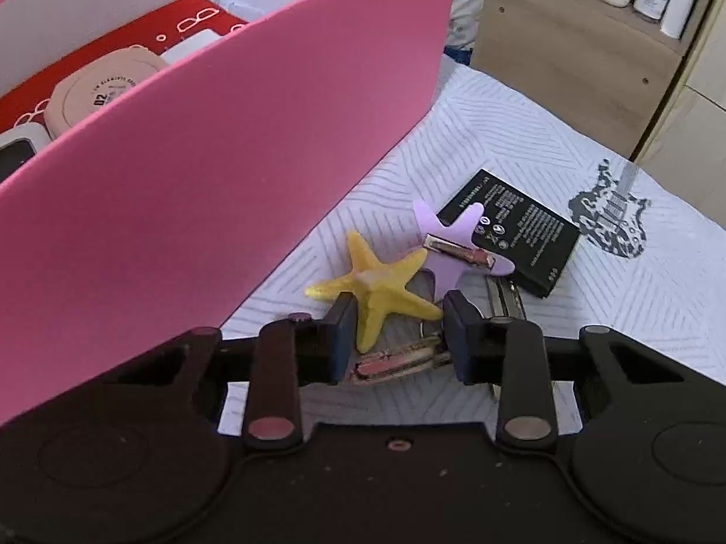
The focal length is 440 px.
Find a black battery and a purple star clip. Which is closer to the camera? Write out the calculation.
Black battery: pixel (522, 230), depth ≈ 20.0 cm
Purple star clip: pixel (454, 254), depth ≈ 17.8 cm
Depths: 17.8 < 20.0
Answer: purple star clip
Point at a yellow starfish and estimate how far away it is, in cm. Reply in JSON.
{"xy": [376, 283], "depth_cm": 14.1}
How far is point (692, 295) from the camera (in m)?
0.196
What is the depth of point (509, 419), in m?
0.059
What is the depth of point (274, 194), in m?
0.145
